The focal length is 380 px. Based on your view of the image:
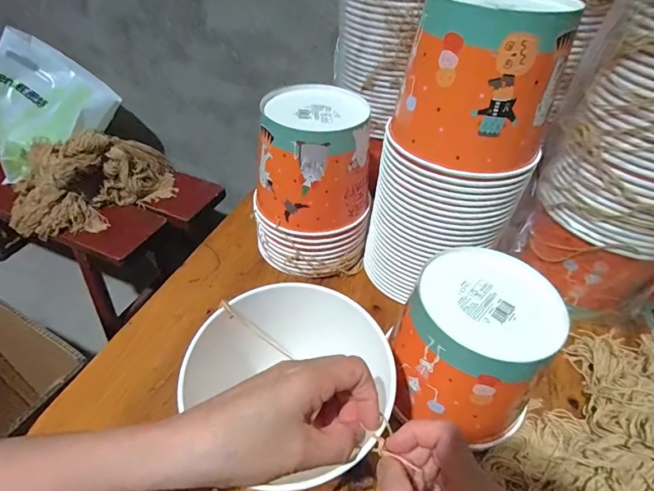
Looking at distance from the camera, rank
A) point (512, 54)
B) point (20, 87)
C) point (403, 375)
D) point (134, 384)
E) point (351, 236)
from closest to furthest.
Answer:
point (512, 54) < point (403, 375) < point (134, 384) < point (351, 236) < point (20, 87)

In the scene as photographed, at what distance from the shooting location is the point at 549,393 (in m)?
0.424

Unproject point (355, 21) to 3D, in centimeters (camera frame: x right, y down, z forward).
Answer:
(3.6, -28.0, 47.1)

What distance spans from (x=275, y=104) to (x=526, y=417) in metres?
0.447

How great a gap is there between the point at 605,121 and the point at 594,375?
0.280 m

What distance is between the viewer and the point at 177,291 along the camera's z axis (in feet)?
1.639

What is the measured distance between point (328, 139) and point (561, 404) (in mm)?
387

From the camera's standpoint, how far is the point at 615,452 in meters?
0.331

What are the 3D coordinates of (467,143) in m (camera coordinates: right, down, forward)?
(0.130, -0.094, 0.346)

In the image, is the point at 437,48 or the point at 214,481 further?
the point at 437,48

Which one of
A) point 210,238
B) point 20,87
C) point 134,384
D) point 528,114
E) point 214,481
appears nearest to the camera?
point 214,481

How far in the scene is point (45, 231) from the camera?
839 mm

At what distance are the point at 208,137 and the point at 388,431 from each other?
102.8cm

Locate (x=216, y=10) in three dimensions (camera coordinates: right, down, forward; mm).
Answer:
(-249, -531, 852)

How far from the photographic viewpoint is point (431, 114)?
0.347m

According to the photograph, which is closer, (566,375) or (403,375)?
(403,375)

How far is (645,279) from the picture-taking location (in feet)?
1.403

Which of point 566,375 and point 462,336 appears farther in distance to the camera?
point 566,375

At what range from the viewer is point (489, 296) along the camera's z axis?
35.1cm

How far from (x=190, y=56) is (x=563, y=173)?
90.3cm

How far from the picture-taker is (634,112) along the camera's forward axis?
1.120ft

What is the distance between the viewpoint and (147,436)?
8.24 inches

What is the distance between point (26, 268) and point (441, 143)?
5.970 feet
